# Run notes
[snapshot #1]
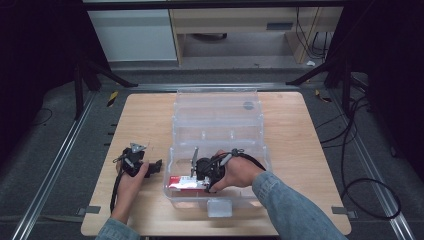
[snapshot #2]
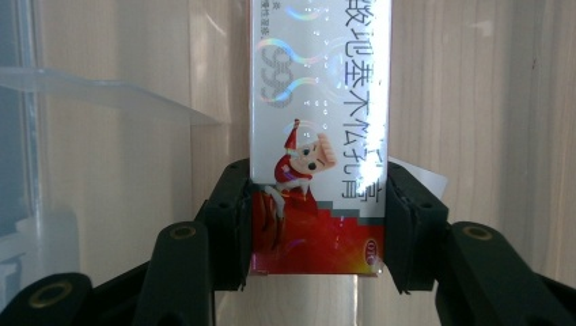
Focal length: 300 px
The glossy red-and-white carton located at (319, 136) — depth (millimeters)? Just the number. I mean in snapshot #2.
85
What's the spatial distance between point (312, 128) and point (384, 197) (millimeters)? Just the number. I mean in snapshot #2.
29
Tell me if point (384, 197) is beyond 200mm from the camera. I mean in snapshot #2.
no
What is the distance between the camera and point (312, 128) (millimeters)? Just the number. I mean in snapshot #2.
85
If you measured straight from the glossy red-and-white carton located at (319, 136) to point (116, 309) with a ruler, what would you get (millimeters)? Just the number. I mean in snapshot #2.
64
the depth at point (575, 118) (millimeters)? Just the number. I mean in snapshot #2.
149
